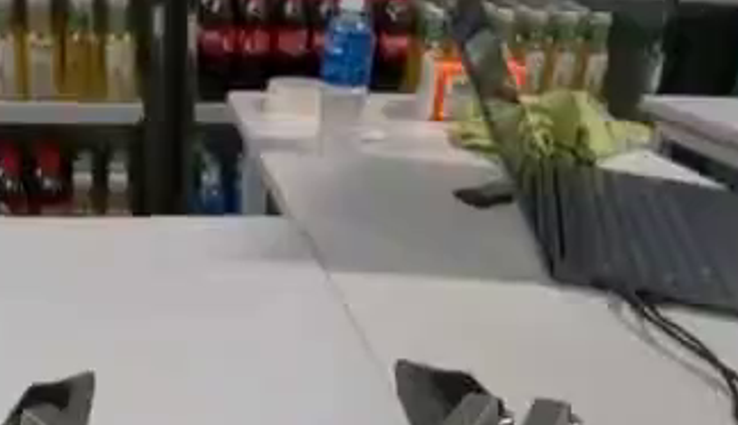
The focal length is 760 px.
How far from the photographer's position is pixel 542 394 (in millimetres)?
533

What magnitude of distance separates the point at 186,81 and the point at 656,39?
92.8 cm

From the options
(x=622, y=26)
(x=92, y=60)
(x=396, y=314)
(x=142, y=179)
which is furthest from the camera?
(x=622, y=26)

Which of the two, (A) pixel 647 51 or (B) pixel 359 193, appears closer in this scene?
(B) pixel 359 193

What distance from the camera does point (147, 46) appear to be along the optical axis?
4.359ft

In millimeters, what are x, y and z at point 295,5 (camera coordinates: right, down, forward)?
(-144, -394, 1449)

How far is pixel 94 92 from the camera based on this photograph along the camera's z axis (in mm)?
1359

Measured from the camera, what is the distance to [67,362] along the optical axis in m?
0.481

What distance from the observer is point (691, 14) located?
2576mm

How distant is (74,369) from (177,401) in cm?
7.7

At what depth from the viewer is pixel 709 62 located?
8.755 feet

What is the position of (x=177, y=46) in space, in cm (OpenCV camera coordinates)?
(-33.2, -28.6, 127.3)

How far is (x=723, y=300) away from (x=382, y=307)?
0.955 ft

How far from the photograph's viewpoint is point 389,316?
60.6 cm

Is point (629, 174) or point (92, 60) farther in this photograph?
point (92, 60)

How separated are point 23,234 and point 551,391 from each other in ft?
1.524

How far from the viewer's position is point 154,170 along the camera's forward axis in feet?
4.472

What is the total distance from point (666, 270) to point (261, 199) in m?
0.733

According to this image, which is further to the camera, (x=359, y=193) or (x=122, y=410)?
(x=359, y=193)

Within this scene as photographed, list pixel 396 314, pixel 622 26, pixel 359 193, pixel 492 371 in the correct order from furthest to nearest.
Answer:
1. pixel 622 26
2. pixel 359 193
3. pixel 396 314
4. pixel 492 371

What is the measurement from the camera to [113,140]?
1.563 m

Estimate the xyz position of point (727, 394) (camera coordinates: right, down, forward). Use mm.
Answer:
(241, 125, 565)

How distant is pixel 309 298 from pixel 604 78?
4.088 ft
